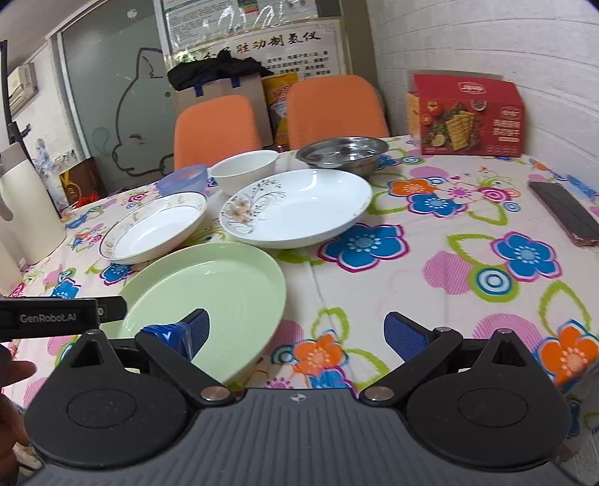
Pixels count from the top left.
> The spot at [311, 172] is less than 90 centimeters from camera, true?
yes
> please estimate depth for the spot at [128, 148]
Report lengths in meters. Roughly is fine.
1.46 meters
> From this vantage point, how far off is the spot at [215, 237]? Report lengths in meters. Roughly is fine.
0.35 meters
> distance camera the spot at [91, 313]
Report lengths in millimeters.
120 millimeters
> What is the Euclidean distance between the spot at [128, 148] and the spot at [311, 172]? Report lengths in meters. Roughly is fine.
1.62 meters
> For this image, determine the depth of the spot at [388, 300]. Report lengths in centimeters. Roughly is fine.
21 centimeters
